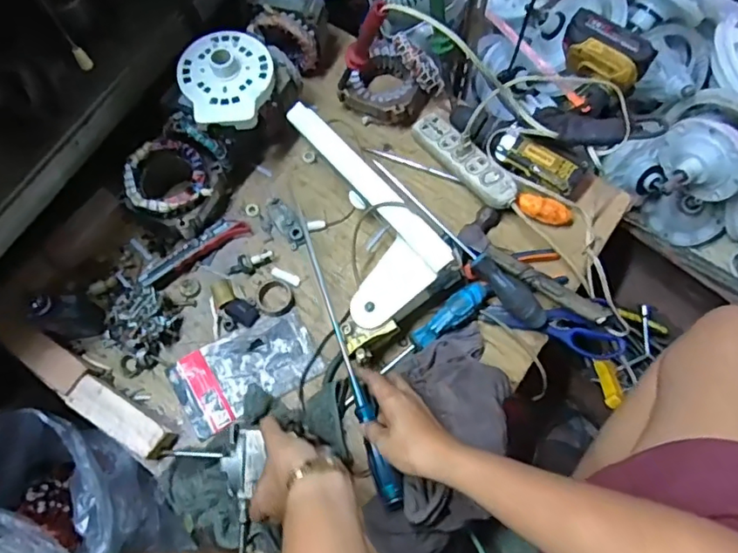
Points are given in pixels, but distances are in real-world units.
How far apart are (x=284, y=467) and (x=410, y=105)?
1.685ft

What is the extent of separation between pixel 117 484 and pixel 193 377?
229mm

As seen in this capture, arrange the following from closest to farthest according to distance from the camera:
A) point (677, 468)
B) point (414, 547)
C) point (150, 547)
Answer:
point (677, 468) → point (414, 547) → point (150, 547)

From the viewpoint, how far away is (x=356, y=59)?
27.06 inches

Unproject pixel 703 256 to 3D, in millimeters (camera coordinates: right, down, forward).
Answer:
(550, -34, 904)

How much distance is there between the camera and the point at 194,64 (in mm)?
682

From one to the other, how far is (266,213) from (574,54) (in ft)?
1.508

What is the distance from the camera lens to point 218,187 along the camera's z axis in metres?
0.730

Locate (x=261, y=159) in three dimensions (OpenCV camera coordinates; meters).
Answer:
(-0.153, -0.167, 0.781)

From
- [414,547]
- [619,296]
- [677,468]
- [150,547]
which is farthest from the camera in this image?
[619,296]

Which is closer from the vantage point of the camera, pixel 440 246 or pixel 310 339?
pixel 440 246

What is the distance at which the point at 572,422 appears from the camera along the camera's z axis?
97.5 cm

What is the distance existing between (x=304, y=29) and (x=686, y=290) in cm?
71.2

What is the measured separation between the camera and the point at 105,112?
72.6cm

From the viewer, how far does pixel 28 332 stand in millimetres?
665

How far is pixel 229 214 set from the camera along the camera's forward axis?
75.0 centimetres

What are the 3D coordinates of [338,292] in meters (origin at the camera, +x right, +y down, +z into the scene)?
(-0.041, 0.021, 0.719)

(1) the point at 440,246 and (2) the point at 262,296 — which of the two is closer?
(1) the point at 440,246

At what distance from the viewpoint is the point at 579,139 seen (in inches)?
27.13

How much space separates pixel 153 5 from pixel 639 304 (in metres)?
0.905

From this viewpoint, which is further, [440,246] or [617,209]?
[617,209]

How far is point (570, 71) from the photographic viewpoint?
755 mm

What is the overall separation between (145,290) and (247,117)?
0.249 m
